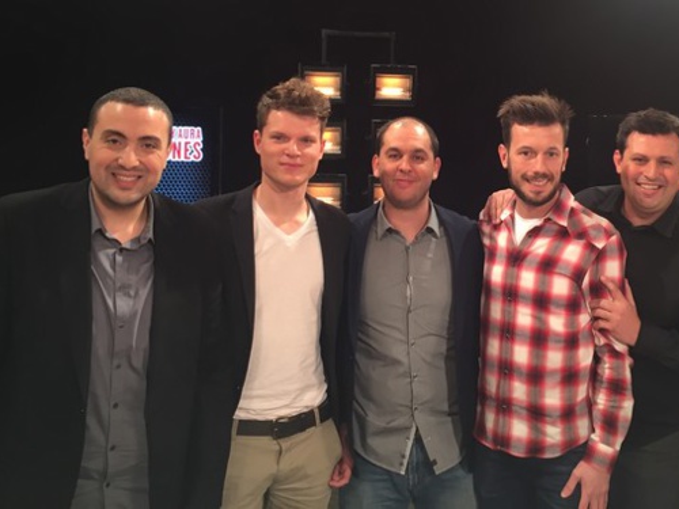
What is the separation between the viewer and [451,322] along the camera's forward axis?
1.87 m

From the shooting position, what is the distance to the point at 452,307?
1.87 m

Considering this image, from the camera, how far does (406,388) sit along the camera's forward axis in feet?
6.06

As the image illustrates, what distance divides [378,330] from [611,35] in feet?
15.1

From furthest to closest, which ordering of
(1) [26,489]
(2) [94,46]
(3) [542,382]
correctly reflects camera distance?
(2) [94,46] → (3) [542,382] → (1) [26,489]

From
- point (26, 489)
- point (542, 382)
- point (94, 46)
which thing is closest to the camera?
point (26, 489)

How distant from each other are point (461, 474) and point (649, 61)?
4.73 m

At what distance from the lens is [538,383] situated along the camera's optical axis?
1761 millimetres

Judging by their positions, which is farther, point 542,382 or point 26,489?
point 542,382

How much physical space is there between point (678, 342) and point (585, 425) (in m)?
0.38

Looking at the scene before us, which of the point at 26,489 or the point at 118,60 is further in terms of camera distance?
the point at 118,60

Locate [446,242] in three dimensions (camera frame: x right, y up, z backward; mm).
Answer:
(345, 40, -1931)

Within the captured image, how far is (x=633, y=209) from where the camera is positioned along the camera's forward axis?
1.98m

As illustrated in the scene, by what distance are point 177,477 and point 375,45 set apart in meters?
4.28

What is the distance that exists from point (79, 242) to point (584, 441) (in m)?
1.53

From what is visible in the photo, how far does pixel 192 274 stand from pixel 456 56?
14.4 feet

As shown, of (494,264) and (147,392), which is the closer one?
(147,392)

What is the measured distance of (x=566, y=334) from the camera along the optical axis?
5.71 feet

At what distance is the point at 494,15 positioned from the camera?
17.4 ft

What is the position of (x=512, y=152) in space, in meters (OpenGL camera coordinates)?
(0.54, 0.32, -1.87)

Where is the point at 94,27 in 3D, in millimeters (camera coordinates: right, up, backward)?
(-2148, 1990, -5365)

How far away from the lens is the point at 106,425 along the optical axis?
1.55 metres

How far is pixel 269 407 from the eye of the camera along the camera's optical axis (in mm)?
1800
